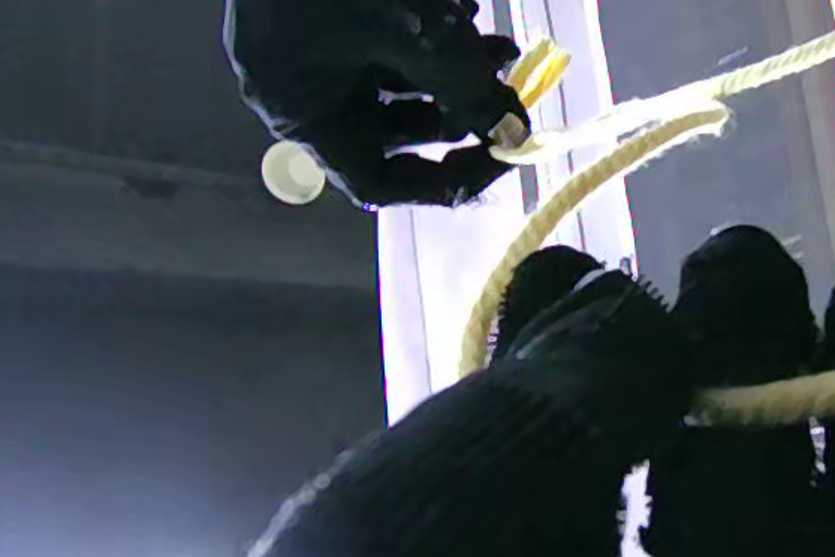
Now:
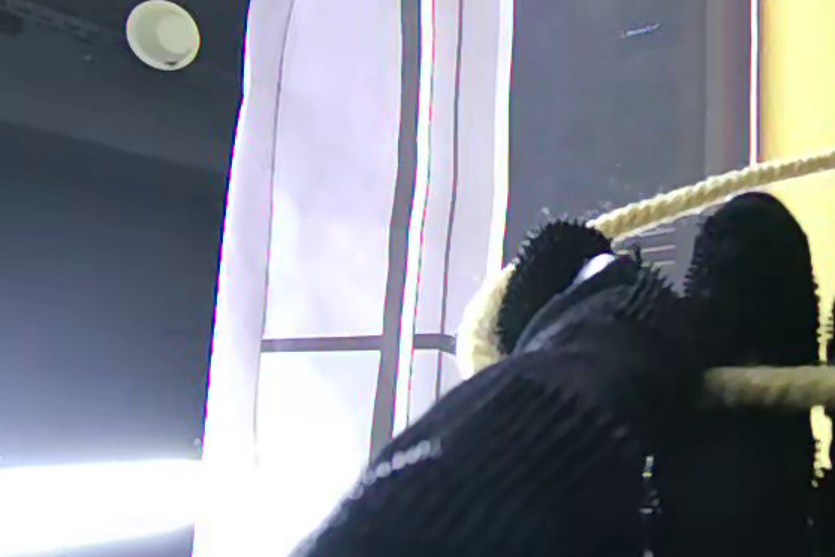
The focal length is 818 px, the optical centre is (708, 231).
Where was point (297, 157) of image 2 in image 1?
[436, 248]
